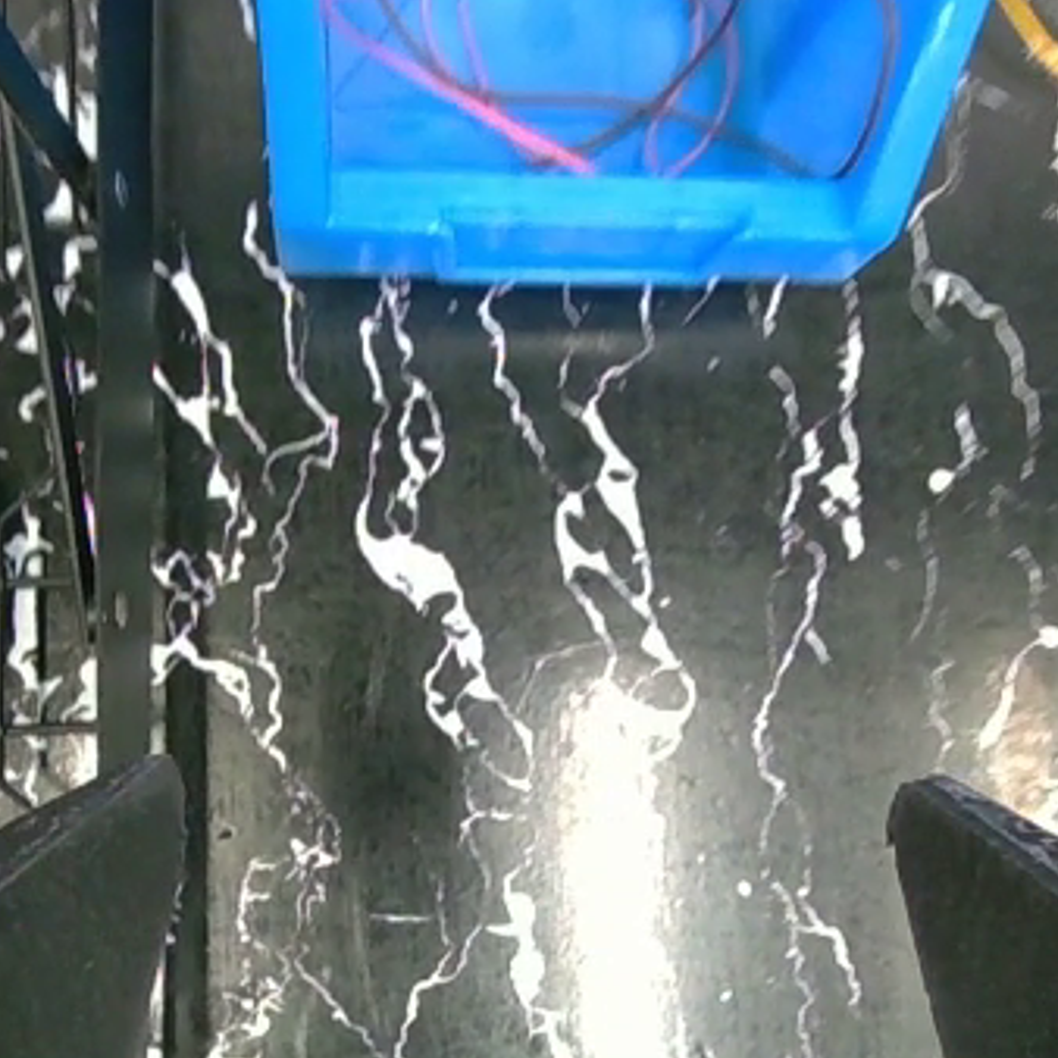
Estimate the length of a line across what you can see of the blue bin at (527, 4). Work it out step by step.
Actual size: about 14.9 cm
Opposite edges: (264, 81), (956, 81)
Size in pixels = 956 - 264 = 692 px
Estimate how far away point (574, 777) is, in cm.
33.8
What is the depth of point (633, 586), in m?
0.343
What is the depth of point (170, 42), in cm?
32.9
